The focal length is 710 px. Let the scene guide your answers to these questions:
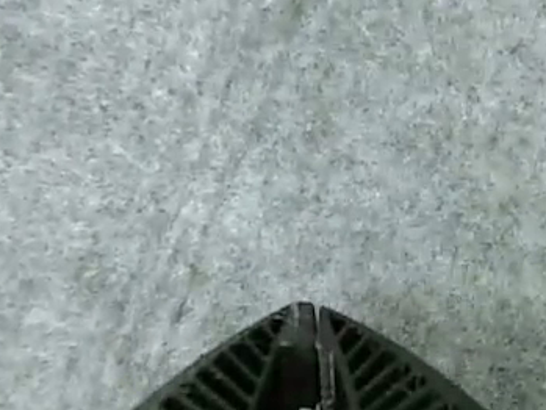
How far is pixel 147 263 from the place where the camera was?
0.153 m

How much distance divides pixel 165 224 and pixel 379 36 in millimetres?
61

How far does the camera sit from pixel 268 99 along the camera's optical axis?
0.154 m

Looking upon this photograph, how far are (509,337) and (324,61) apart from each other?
0.069m

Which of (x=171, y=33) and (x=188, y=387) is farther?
(x=171, y=33)

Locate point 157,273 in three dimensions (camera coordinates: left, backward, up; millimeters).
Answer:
(24, -152, -14)

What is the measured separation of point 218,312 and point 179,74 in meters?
0.053

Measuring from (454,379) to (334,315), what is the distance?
0.110 ft

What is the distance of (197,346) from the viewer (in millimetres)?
148

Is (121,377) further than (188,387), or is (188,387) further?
(121,377)

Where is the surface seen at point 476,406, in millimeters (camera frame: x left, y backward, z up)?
(-28, -95, -27)

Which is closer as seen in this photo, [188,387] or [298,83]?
[188,387]

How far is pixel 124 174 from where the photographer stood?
157mm

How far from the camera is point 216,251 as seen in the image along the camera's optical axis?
150mm

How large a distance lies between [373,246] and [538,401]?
44 millimetres

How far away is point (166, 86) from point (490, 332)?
8.6cm

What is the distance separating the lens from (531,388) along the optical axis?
0.134 metres

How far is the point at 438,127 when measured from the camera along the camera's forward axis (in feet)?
0.479

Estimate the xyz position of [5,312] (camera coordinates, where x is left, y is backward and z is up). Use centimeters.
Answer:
(5.6, -15.7, -2.3)

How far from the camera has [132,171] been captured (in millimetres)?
157

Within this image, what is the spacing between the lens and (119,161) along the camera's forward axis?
158mm
